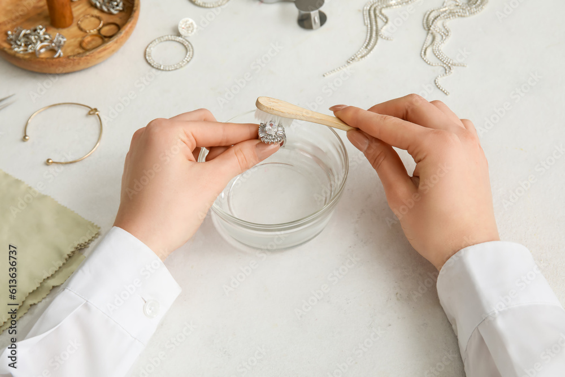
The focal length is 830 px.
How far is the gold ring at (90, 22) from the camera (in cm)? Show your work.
Endpoints: (77, 24), (103, 24)
Real size ~ 2.4 cm
Size in the image = 103 - 77 = 26 px
Distance = focal length * real size / size in the image = 830 * 2.4 / 26 = 76.6 cm
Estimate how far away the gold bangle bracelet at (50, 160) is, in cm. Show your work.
Endpoints: (23, 132), (102, 132)
Real size ~ 7.0 cm
Size in the image = 102 - 23 = 79 px
Distance = focal length * real size / size in the image = 830 * 7.0 / 79 = 73.5 cm
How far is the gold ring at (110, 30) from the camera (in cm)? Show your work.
Endpoints: (98, 30), (120, 30)
Real size ~ 1.9 cm
Size in the image = 120 - 98 = 22 px
Distance = focal length * real size / size in the image = 830 * 1.9 / 22 = 71.7 cm
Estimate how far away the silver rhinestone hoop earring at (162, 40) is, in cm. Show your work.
Endpoints: (144, 53), (193, 53)
Real size ~ 4.5 cm
Size in the image = 193 - 144 = 49 px
Distance = focal length * real size / size in the image = 830 * 4.5 / 49 = 76.2 cm
